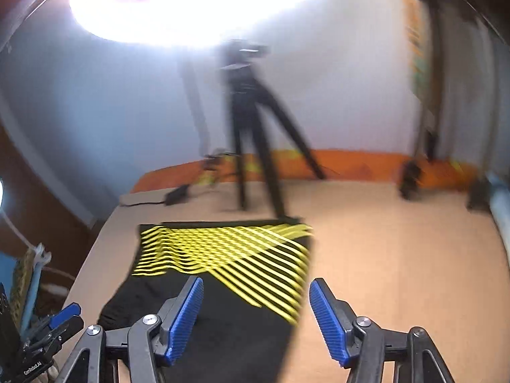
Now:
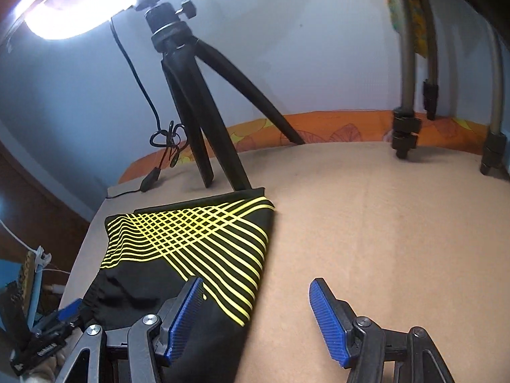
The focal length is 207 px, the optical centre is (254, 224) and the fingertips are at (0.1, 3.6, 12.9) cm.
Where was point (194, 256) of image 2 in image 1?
[243, 272]
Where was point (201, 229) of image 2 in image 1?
[248, 248]
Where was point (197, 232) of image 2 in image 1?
[243, 250]
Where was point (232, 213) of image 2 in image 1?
[277, 235]
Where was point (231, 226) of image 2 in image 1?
[276, 248]
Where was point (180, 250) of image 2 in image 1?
[228, 265]
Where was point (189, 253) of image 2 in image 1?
[237, 269]
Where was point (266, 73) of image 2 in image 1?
[299, 111]
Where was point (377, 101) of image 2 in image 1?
[388, 145]
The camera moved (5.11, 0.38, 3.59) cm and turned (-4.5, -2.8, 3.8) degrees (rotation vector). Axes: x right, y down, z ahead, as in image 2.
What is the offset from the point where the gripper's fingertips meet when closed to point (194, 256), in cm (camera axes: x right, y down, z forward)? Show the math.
In image 1: (243, 272)
Lens distortion: small
With the camera's turn undone = (243, 272) rotated by (4.5, 2.8, -3.8) degrees = (256, 255)
Shift in x = 256 − 194 = 62 px
Pixels from centre = 256 − 254 = 2 px
Depth = (focal length × move right − pixels from centre × move ahead) / shift = (207 × 5.11 − 2 × 3.59) / 62 = (1057.77 − 7.18) / 62 = 1050.59 / 62 = 16.9 cm
Right of the camera = (x − centre x) × depth / focal length = (194 − 254) × 16.9 / 207 = -4.9 cm
Down from the camera = (y − centre y) × depth / focal length = (256 − 224) × 16.9 / 207 = 2.6 cm
Offset = (right, down, depth) − fingertips = (-4.9, 2.6, 16.9) − (0.1, 3.6, 12.9) = (-5.0, -1.0, 4.0) cm
Between the fingers? no
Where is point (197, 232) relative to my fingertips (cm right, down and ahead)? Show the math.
In image 1: (243, 250)
Lens distortion: small
With the camera's turn undone = (243, 250) rotated by (4.5, 2.8, -3.8) degrees = (254, 234)
Shift in x = 254 − 197 = 57 px
Pixels from centre = 254 − 254 = 0 px
Depth = (focal length × move right − pixels from centre × move ahead) / shift = (207 × 5.11 − 0 × 3.59) / 57 = (1057.77 − 0) / 57 = 1057.77 / 57 = 18.6 cm
Right of the camera = (x − centre x) × depth / focal length = (197 − 254) × 18.6 / 207 = -5.1 cm
Down from the camera = (y − centre y) × depth / focal length = (232 − 224) × 18.6 / 207 = 0.7 cm
Offset = (right, down, depth) − fingertips = (-5.1, 0.7, 18.6) − (0.1, 3.6, 12.9) = (-5.2, -2.9, 5.7) cm
Between the fingers? no
